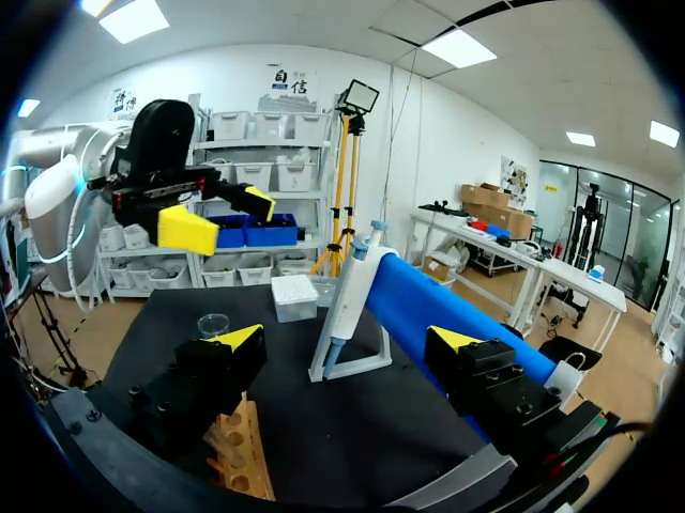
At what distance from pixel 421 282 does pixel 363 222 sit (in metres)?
2.42

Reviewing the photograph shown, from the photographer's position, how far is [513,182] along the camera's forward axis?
339.8 centimetres

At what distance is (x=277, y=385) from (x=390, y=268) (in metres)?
0.30

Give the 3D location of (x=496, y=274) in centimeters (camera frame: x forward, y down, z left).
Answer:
(279.0, 35.9, -219.1)

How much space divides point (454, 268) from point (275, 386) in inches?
102.35

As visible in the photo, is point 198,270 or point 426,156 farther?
point 426,156

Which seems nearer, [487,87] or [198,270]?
[198,270]

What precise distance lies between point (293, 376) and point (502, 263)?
330.0 centimetres

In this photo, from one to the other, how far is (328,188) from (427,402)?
1.68 metres

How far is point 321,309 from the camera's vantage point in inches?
23.36

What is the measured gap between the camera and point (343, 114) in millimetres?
1482

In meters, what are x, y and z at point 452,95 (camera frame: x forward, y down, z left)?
(2.457, -2.245, -1.529)

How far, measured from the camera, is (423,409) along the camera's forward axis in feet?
0.98

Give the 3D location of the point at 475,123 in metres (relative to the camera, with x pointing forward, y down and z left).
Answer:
(2.738, -2.003, -2.036)

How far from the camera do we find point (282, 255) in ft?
7.26

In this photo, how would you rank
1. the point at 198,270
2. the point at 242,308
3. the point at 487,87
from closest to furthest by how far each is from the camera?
the point at 242,308 < the point at 198,270 < the point at 487,87

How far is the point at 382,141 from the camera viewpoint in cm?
236.2

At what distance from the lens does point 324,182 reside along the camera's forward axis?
6.822ft

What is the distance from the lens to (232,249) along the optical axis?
163.2cm

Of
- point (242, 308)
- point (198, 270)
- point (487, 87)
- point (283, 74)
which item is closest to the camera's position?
point (242, 308)

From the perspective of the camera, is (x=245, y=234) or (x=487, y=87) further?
(x=487, y=87)

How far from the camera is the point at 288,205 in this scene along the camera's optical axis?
223.3cm

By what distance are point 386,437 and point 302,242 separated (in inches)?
67.94
